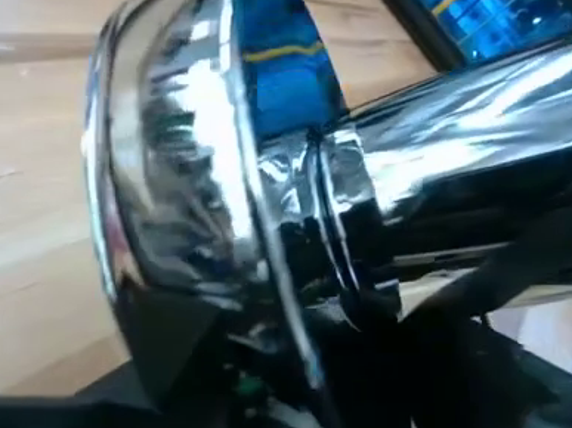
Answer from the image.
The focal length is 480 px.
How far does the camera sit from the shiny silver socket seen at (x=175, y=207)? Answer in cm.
7.1 centimeters
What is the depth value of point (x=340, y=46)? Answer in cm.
41.3 centimeters
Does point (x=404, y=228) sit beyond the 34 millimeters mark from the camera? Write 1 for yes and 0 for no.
1
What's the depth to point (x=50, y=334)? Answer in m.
0.133 meters
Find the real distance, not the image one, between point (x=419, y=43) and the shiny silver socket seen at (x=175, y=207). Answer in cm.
56.4 centimeters
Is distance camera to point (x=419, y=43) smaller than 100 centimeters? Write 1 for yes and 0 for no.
1
